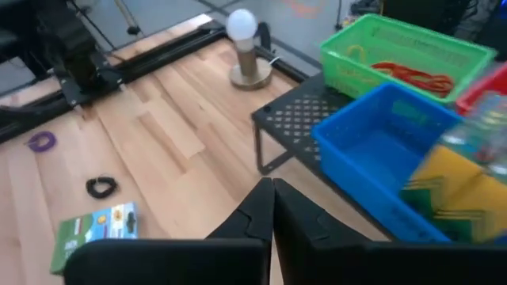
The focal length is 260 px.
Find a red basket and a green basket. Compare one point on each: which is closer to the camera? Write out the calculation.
Red basket: at (493, 83), depth: about 24.8 cm
Green basket: at (379, 39), depth: about 35.0 cm
Compare the depths: 24.8 < 35.0
Closer: red basket
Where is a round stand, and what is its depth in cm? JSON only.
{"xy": [245, 83], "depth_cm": 56.4}
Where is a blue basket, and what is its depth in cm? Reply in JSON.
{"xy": [377, 138], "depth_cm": 28.0}
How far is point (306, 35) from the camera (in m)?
2.326
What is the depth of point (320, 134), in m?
0.227
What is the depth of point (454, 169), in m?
0.152
